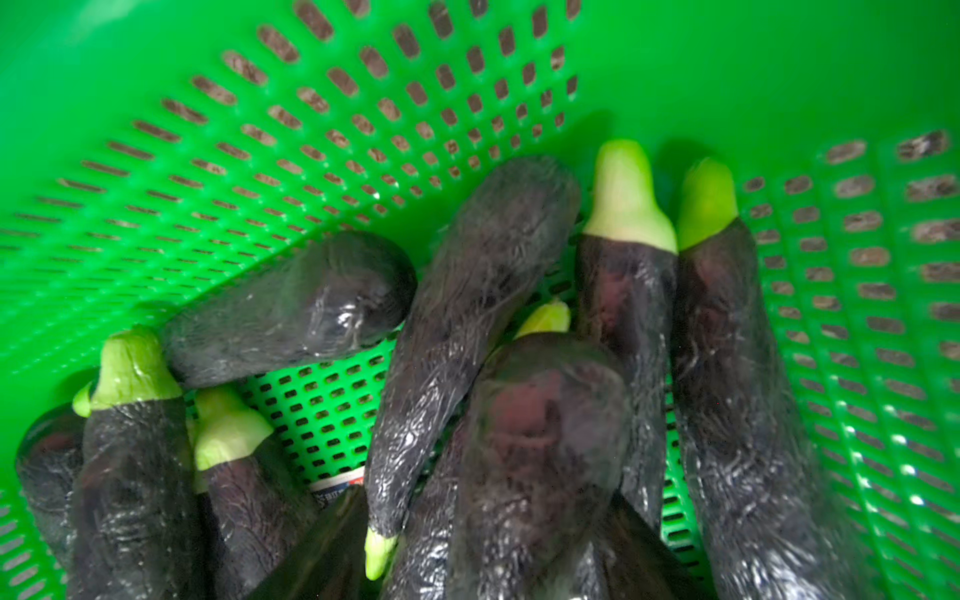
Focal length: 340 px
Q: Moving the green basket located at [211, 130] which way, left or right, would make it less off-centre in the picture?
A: right
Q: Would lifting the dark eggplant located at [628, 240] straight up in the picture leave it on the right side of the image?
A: yes
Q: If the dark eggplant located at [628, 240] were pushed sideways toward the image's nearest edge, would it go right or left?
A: right
